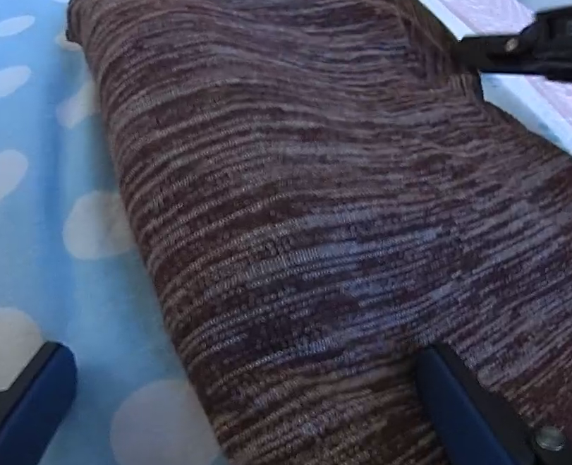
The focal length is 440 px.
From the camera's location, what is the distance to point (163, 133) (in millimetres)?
119

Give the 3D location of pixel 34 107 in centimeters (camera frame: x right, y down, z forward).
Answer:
(-11.4, -5.8, 16.8)

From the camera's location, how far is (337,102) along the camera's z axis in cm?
15.8

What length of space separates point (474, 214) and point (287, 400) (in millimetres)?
96

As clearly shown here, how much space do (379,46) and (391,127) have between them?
0.218 ft

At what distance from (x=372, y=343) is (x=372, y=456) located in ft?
0.094

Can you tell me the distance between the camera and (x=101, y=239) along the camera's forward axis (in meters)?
0.134

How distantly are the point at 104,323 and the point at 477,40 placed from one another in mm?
219

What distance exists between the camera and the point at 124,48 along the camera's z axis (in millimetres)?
133

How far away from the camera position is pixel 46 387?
8.5cm

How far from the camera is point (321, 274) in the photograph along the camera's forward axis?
10.7 centimetres

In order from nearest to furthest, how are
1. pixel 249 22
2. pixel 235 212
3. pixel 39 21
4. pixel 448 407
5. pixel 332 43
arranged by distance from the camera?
pixel 448 407, pixel 235 212, pixel 249 22, pixel 332 43, pixel 39 21

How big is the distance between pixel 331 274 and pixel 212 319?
3.2cm

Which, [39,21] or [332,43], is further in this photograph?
[39,21]

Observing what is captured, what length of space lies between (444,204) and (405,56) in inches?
3.97

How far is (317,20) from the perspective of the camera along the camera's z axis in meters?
0.197

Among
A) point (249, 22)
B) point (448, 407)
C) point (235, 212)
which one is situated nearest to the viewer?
point (448, 407)

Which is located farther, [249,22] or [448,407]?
[249,22]

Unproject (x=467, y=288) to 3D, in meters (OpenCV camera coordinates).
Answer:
(0.057, 0.018, 0.127)

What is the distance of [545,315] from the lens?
5.15 inches

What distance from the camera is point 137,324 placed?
120 mm

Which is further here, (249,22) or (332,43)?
(332,43)

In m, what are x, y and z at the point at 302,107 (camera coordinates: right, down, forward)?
(0.006, -0.041, 0.140)
